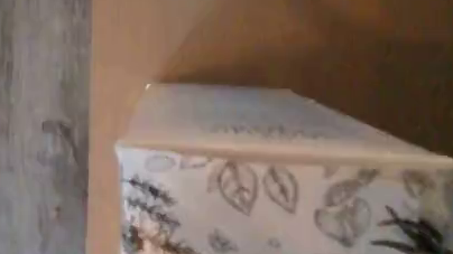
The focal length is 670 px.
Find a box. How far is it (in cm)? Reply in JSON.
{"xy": [275, 213], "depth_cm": 12.2}
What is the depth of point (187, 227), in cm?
12.4
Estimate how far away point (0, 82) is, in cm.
38.5
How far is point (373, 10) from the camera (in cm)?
30.2
